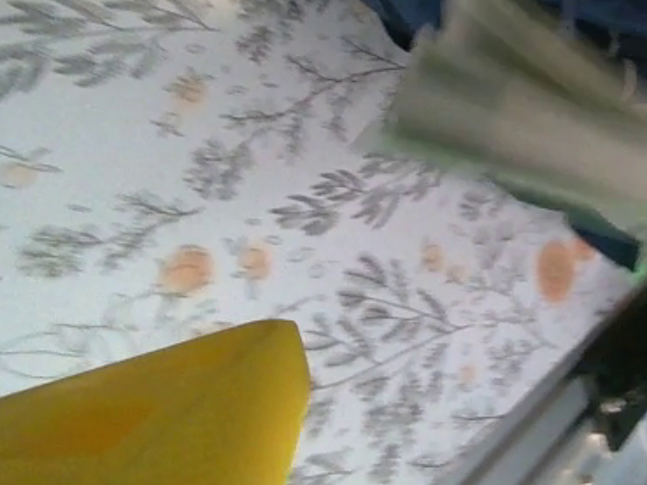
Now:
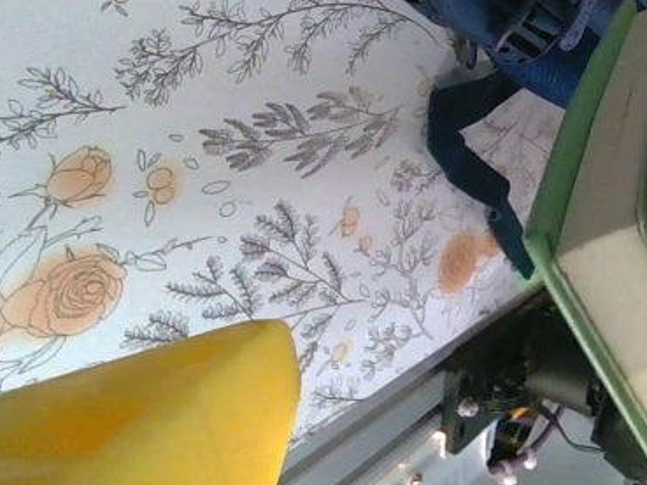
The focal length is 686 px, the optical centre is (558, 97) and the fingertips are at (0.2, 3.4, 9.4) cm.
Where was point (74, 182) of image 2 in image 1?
[183, 277]
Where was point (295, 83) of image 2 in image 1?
[340, 151]
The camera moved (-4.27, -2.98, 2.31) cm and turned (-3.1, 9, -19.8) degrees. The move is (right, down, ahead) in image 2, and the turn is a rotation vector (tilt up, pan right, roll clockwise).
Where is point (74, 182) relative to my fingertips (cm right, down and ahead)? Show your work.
Same point in image 1: (183, 277)
Lens distortion: small
With the camera's turn undone = (183, 277) rotated by (3.1, -9, 19.8) degrees = (-4, 86)
Disparity in y = 86 - 182 = -96 px
Pixels from centre = 86 - 97 = -11 px
Depth = (focal length · move down - pixels from centre · move ahead) / disparity = (686 · (-2.98) - (-11) · 2.31) / (-96) = (-2044.28 - (-25.41)) / (-96) = -2018.87 / (-96) = 21.0 cm
Right of the camera ≈ -15.1 cm
Down from the camera ≈ 2.6 cm
From the fingertips = (right, down, depth) - fingertips = (-15.1, 2.6, 21.0) - (0.2, 3.4, 9.4) = (-15.3, -0.8, 11.6) cm
Between the fingers? no
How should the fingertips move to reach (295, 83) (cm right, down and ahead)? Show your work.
Same point in image 1: (340, 151)
Lens distortion: small
With the camera's turn undone = (340, 151) rotated by (3.1, -9, 19.8) degrees = (217, 15)
Disparity in x = 217 - 295 = -78 px
Pixels from centre = 217 - 558 = -341 px
Depth = (focal length · move right - pixels from centre · move ahead) / disparity = (686 · (-4.27) - (-341) · 2.31) / (-78) = (-2929.22 - (-787.71)) / (-78) = -2141.51 / (-78) = 27.5 cm
Right of the camera = (x - centre x) · depth / focal length = (295 - 558) · 27.5 / 686 = -10.5 cm
Down from the camera = (y - centre y) · depth / focal length = (83 - 97) · 27.5 / 686 = -0.6 cm
From the fingertips = (right, down, depth) - fingertips = (-10.5, -0.6, 27.5) - (0.2, 3.4, 9.4) = (-10.7, -4.0, 18.1) cm
Between the fingers? no
